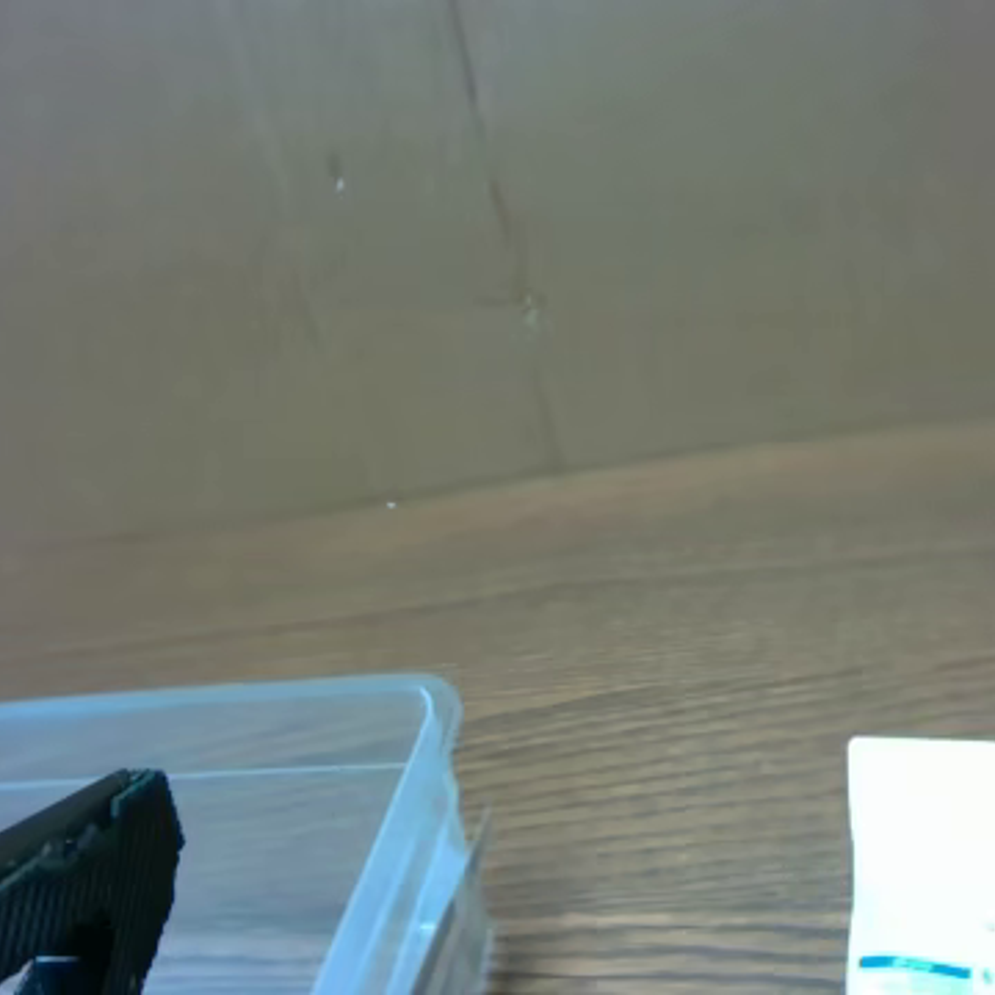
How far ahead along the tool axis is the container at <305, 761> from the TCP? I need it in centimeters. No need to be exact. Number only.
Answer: 16
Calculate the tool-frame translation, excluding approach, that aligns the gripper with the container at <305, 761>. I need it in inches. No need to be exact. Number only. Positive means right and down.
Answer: -4, 5
